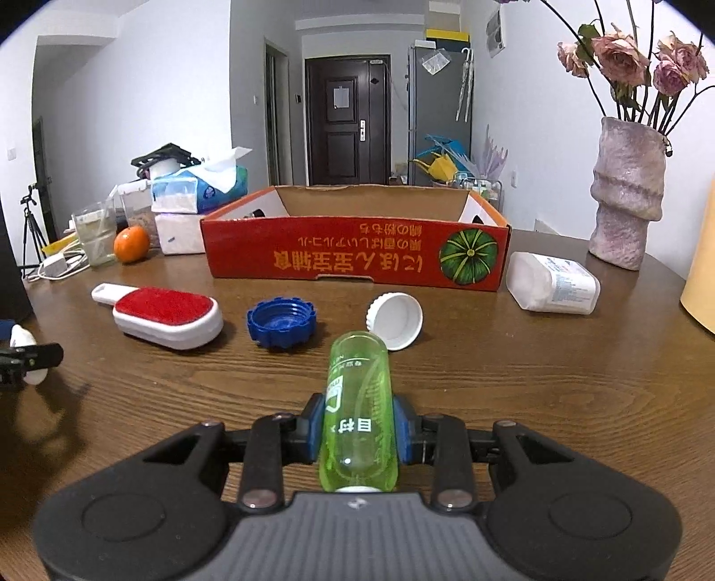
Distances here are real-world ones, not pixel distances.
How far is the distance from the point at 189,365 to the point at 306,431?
0.172 m

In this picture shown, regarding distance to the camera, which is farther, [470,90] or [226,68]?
[470,90]

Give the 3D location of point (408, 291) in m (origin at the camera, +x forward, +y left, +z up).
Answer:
(0.324, -0.048, 0.031)

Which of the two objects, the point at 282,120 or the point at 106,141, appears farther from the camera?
the point at 282,120

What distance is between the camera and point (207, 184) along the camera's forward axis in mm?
402

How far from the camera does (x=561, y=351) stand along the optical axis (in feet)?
0.774

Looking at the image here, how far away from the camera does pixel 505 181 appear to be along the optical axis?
1.710m

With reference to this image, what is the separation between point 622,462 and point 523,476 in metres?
0.155

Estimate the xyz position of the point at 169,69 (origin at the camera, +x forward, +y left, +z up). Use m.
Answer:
(1.873, 1.626, 2.172)

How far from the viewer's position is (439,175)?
237.4cm

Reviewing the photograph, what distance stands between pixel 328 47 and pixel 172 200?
15.099 feet

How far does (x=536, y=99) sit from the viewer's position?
3.685 feet

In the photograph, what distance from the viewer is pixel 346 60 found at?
3456 millimetres

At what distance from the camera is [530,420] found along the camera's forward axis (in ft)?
0.584

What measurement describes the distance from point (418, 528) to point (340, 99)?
15.879 ft

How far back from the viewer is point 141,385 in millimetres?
205

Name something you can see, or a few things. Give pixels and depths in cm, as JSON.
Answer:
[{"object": "blue cap", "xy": [280, 322], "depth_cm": 24.9}, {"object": "green bottle", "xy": [357, 410], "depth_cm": 12.1}, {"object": "red-and-white lint brush", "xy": [165, 314], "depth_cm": 23.7}, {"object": "open red cardboard box", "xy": [357, 260], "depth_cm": 32.6}, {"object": "white bottle", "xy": [553, 288], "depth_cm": 26.2}, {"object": "white cap", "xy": [396, 320], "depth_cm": 23.7}]

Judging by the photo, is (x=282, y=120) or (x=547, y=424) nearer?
(x=547, y=424)
